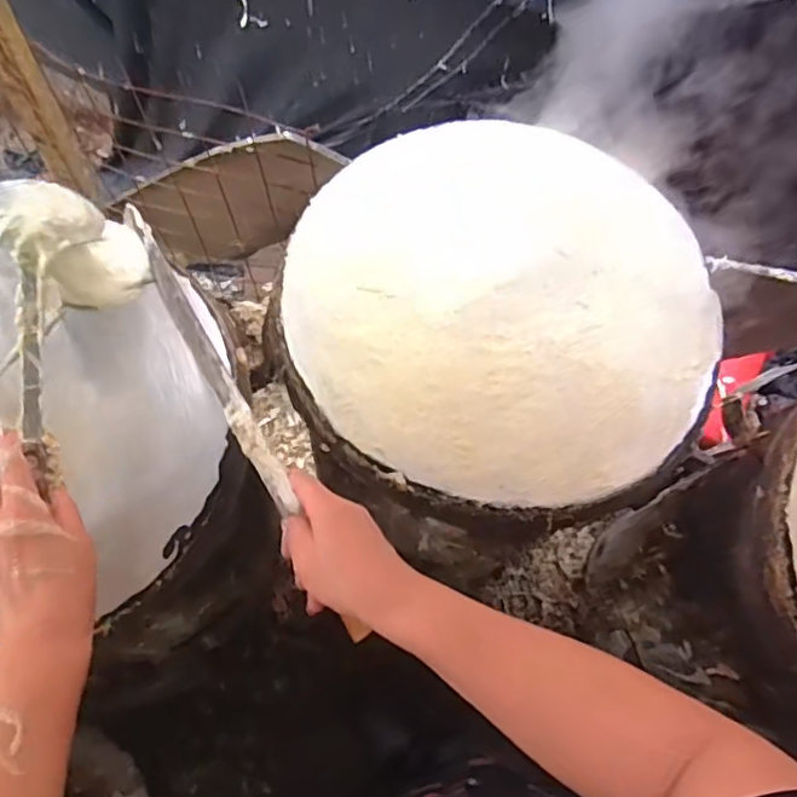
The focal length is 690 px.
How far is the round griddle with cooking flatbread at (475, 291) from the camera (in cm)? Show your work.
Opposite edges: (279, 318), (723, 318)
Actual size ≈ 38.2 cm
Size in the image = 723 − 279 = 444 px
Distance = focal length × actual size / size in the image = 690 × 38.2 / 444 = 59.4 cm
